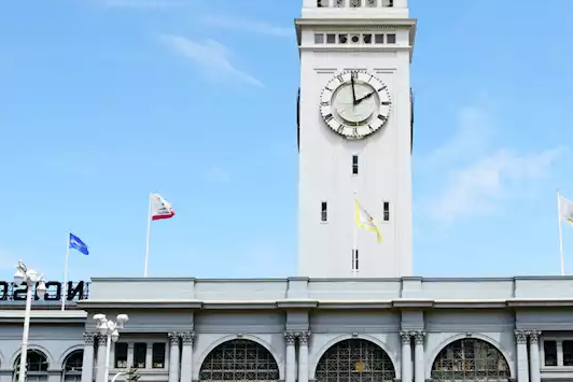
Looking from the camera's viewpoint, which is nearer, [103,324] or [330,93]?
[103,324]

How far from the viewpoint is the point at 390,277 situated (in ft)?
226

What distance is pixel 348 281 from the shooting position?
224 feet

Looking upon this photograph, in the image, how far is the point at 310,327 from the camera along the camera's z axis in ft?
220

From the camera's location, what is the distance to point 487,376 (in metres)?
65.7

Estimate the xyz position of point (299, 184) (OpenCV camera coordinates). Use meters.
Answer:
(1.03, -0.46, 75.07)

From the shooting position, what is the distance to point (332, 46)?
77.2 metres

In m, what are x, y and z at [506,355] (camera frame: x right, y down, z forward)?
(14.27, 10.69, 65.82)

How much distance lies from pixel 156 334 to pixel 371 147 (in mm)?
20429

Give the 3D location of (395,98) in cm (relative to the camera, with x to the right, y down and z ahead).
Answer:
(809, -682, 7555)

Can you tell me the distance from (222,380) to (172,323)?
16.1ft

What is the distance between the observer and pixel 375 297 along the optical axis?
67287 millimetres

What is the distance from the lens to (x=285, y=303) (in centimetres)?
6617

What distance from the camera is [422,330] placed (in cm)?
6579

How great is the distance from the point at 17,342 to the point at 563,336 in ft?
126

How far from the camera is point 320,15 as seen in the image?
7731cm

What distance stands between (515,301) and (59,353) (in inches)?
1292

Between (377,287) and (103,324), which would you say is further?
(377,287)

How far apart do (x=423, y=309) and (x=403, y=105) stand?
16.8 metres

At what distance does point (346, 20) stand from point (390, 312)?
23.1 meters
